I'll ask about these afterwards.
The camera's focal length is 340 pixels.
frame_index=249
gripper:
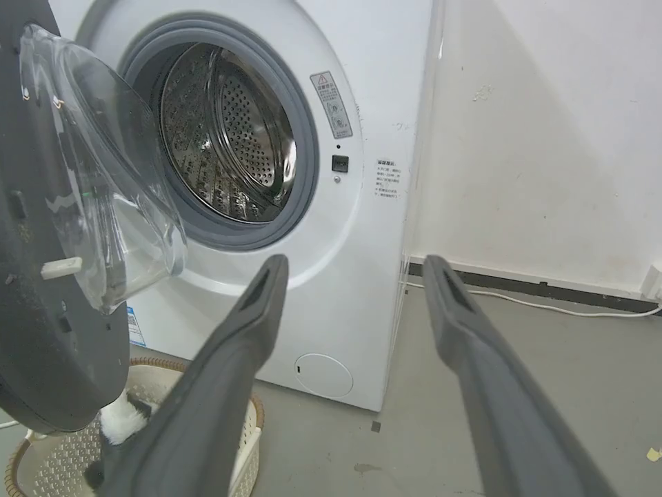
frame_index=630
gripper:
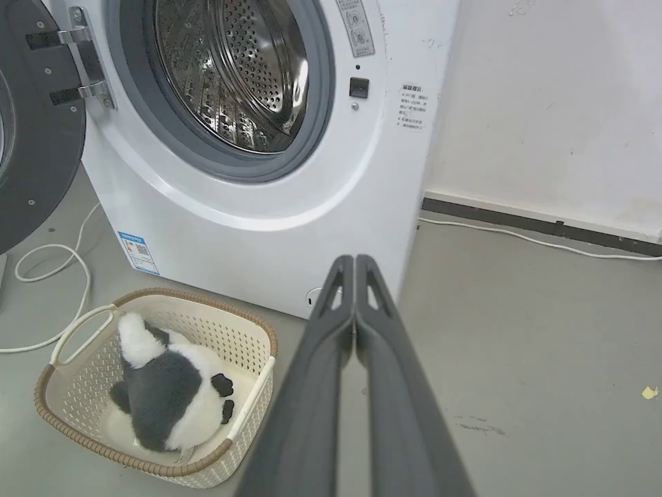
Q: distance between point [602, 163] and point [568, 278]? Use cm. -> 29.8 centimeters
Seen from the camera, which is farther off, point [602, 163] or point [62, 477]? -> Point [602, 163]
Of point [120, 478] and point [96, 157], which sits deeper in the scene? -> Point [96, 157]
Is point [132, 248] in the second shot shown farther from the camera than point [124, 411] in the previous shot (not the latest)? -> Yes
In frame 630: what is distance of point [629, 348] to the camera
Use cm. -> 66.7 centimeters
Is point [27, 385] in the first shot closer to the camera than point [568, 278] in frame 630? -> Yes
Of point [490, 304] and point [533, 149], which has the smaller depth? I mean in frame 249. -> Point [533, 149]
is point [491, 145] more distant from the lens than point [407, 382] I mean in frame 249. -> Yes
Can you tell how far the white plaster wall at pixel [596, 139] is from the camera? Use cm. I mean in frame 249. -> 75.4 centimeters
